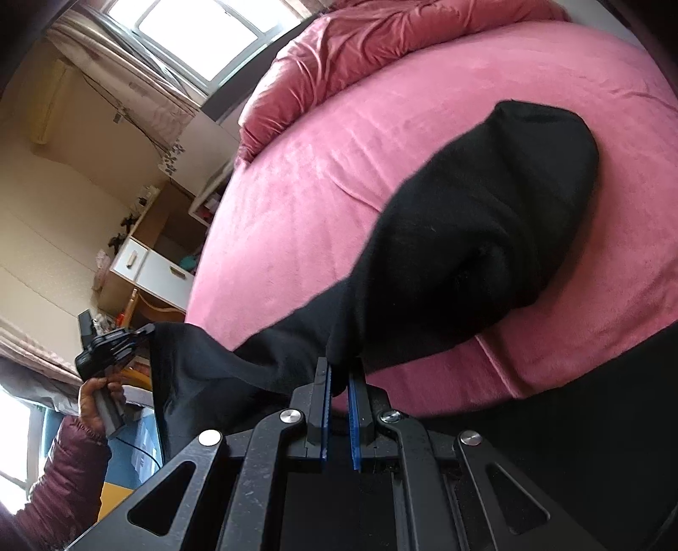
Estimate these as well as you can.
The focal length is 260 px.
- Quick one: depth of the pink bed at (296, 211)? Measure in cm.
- 42.3 centimeters
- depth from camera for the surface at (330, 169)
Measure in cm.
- 42.4 centimeters
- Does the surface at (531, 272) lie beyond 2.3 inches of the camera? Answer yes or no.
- yes
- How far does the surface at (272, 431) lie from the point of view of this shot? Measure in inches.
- 2.7 inches
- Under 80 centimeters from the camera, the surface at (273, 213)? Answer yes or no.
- yes
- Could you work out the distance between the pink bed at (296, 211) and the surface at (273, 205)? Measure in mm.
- 103 millimeters
